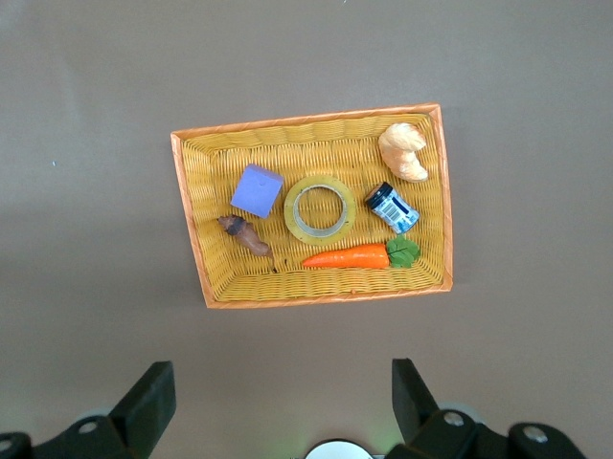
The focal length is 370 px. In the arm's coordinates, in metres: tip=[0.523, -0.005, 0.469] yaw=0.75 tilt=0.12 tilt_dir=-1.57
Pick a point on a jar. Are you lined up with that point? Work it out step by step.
Jar: at (392, 207)
Going straight down, the gripper lands at: (321, 210)
Offset right in the image: about 0.111 m
Offset up in the image: about 0.010 m
Image right, in the arm's axes = (cos(yaw), sin(yaw)) = (cos(0.75), sin(0.75)) = (0.732, 0.682)
Image up, in the arm's axes = (-sin(yaw), cos(yaw)) = (-0.682, 0.732)
Move = offset right * image right + offset up * image up = 0.111 * (0.732, 0.682) + 0.010 * (-0.682, 0.732) = (0.074, 0.083) m
New position = tip + move = (0.523, -0.005) + (0.074, 0.083) = (0.597, 0.078) m
Length of the move = sqrt(0.074^2 + 0.083^2) = 0.111 m
Lined up (within 0.02 m)? 0.111 >= 0.02, so no
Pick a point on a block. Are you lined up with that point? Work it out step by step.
Block: at (257, 189)
Going straight down, the gripper lands at: (321, 210)
Offset right in the image: about -0.093 m
Offset up in the image: about 0.043 m
Image right, in the arm's axes = (cos(yaw), sin(yaw)) = (cos(0.75), sin(0.75)) = (0.732, 0.682)
Image up, in the arm's axes = (-sin(yaw), cos(yaw)) = (-0.682, 0.732)
Move = offset right * image right + offset up * image up = -0.093 * (0.732, 0.682) + 0.043 * (-0.682, 0.732) = (-0.097, -0.032) m
New position = tip + move = (0.523, -0.005) + (-0.097, -0.032) = (0.426, -0.037) m
Length of the move = sqrt((-0.097)^2 + (-0.032)^2) = 0.102 m
Lined up (within 0.02 m)? 0.102 >= 0.02, so no
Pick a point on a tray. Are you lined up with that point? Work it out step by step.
Tray: at (200, 230)
Going straight down, the gripper lands at: (321, 210)
Offset right in the image: about -0.186 m
Offset up in the image: about -0.021 m
Image right, in the arm's axes = (cos(yaw), sin(yaw)) = (cos(0.75), sin(0.75)) = (0.732, 0.682)
Image up, in the arm's axes = (-sin(yaw), cos(yaw)) = (-0.682, 0.732)
Move = offset right * image right + offset up * image up = -0.186 * (0.732, 0.682) + (-0.021) * (-0.682, 0.732) = (-0.122, -0.142) m
New position = tip + move = (0.523, -0.005) + (-0.122, -0.142) = (0.401, -0.147) m
Length of the move = sqrt((-0.122)^2 + (-0.142)^2) = 0.187 m
Lined up (within 0.02 m)? 0.187 >= 0.02, so no
